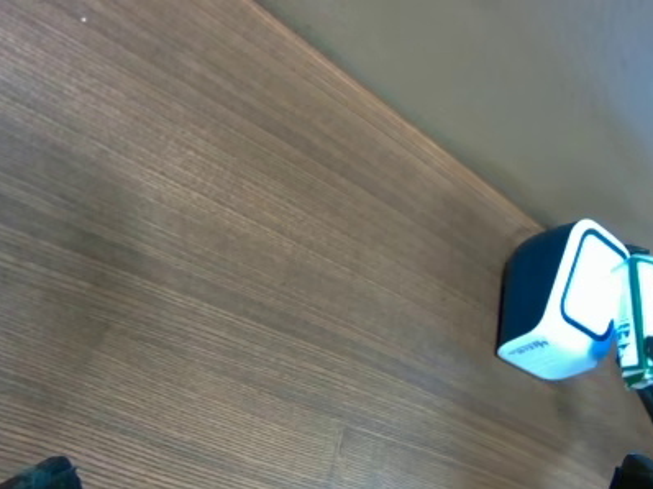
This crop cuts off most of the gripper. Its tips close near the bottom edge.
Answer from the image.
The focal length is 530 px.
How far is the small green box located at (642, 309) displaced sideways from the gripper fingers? Right 0.227 metres.
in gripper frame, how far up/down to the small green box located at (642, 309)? Down 0.117 metres.
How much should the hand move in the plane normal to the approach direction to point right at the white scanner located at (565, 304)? Right 0.176 metres, down 0.124 metres.
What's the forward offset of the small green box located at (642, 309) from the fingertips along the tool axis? 0.293 metres.
